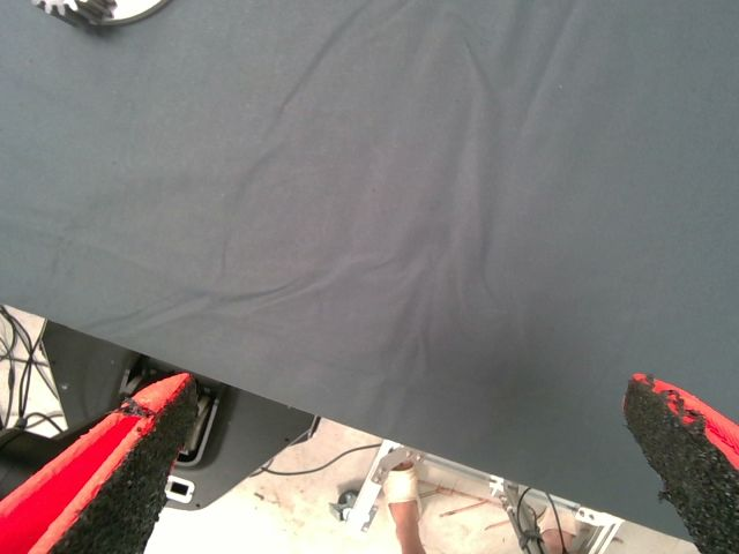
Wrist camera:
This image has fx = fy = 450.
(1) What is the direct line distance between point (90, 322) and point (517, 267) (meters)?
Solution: around 0.299m
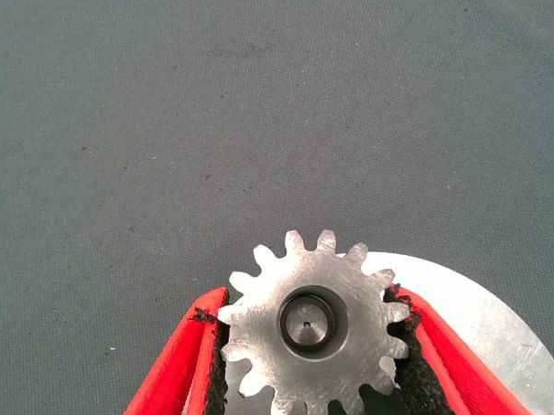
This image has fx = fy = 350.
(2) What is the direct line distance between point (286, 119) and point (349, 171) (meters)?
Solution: around 0.033m
